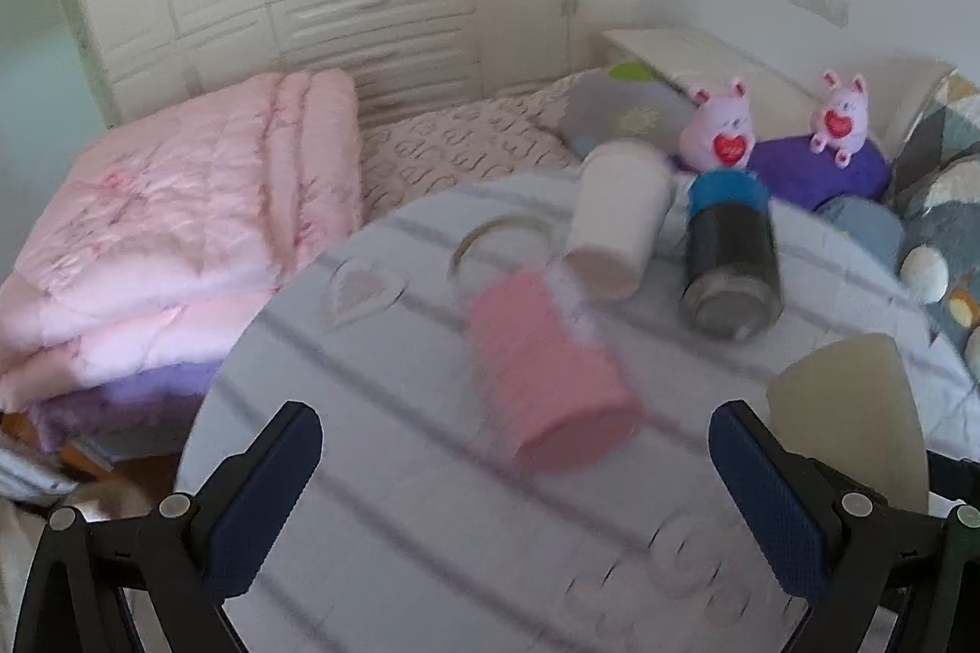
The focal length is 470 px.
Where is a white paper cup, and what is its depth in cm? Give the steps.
Pixel: (626, 196)
Edge pixels: (575, 211), (659, 229)
Span in the image = sqrt((659 - 575)**2 + (229 - 211)**2) = 86 px
Real span ~ 5.7 cm
Distance = focal length * real span / span in the image = 470 * 5.7 / 86 = 31.2 cm
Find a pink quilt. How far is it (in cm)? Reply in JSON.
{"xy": [178, 224], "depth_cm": 68.4}
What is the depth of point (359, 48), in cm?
160.7
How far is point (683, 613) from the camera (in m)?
0.16
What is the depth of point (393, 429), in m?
0.24
